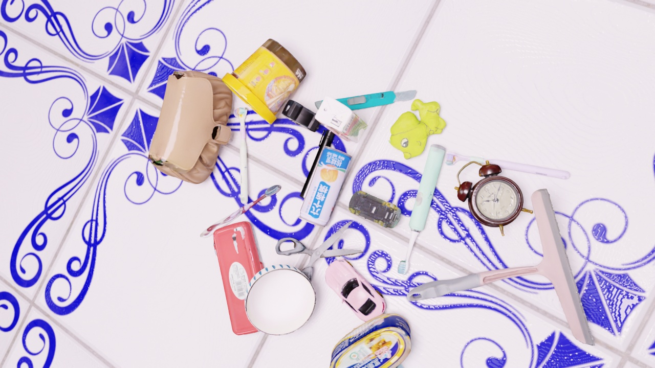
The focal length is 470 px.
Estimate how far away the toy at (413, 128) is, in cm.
79.8
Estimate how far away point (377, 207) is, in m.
0.780
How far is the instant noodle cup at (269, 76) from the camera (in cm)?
84.9
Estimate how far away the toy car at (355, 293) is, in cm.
79.3
